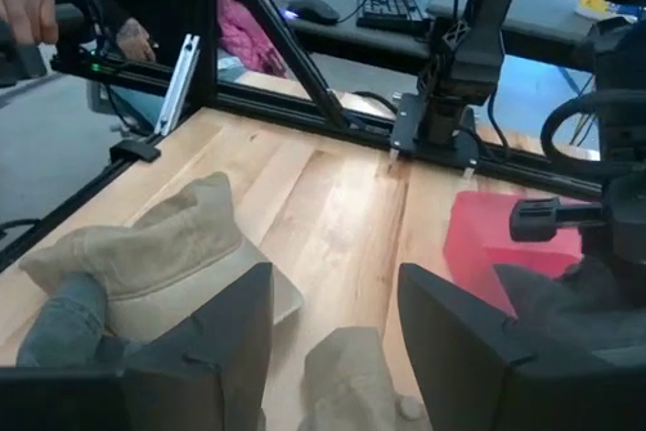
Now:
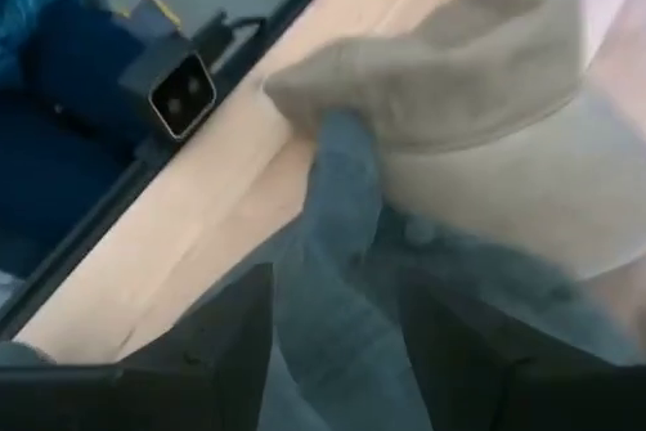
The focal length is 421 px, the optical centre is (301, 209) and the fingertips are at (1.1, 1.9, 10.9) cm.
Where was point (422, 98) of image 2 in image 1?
[128, 261]
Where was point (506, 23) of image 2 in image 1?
[178, 214]
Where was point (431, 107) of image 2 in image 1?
[135, 266]
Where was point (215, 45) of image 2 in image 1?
out of view
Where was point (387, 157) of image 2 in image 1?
[112, 303]
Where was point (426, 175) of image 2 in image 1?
[136, 311]
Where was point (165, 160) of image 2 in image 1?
out of view
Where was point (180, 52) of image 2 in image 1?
out of view
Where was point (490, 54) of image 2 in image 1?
[166, 231]
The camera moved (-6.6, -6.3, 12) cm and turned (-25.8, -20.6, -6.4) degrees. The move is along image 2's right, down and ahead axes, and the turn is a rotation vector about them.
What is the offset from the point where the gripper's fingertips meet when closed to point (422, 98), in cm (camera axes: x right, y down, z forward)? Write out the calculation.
Match in image 1: (128, 261)
Lens distortion: small
Without the rotation = (128, 261) rotated by (25.8, 20.6, 6.4) degrees = (292, 57)
Parallax in x = 292 - 422 = -130 px
Pixels from centre = 292 - 301 = -9 px
Depth = (focal length * move right - pixels from centre * move ahead) / parallax = (421 * (-6.6) - (-9) * 12) / (-130) = (-2778.6 - (-108)) / (-130) = -2670.6 / (-130) = 20.5 cm
Right of the camera = (x - centre x) * depth / focal length = (422 - 301) * 20.5 / 421 = 5.9 cm
Down from the camera = (y - centre y) * depth / focal length = (98 - 209) * 20.5 / 421 = -5.4 cm
From the fingertips = (right, down, depth) - fingertips = (5.9, -5.4, 20.5) - (1.1, 1.9, 10.9) = (4.8, -7.3, 9.6) cm
If I closed now, would that point be between the fingertips? no
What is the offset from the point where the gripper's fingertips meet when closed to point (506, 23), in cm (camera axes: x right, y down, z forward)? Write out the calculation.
Match in image 1: (178, 214)
Lens distortion: small
Without the rotation = (178, 214) rotated by (25.8, 20.6, 6.4) degrees = (342, 7)
Parallax in x = 342 - 506 = -164 px
Pixels from centre = 342 - 301 = 41 px
Depth = (focal length * move right - pixels from centre * move ahead) / parallax = (421 * (-6.6) - 41 * 12) / (-164) = (-2778.6 - 492) / (-164) = -3270.6 / (-164) = 19.9 cm
Right of the camera ~ 9.8 cm
Down from the camera ~ -8.9 cm
From the fingertips = (right, down, depth) - fingertips = (9.8, -8.9, 19.9) - (1.1, 1.9, 10.9) = (8.7, -10.8, 9.0) cm
If I closed now, would that point be between the fingertips? no
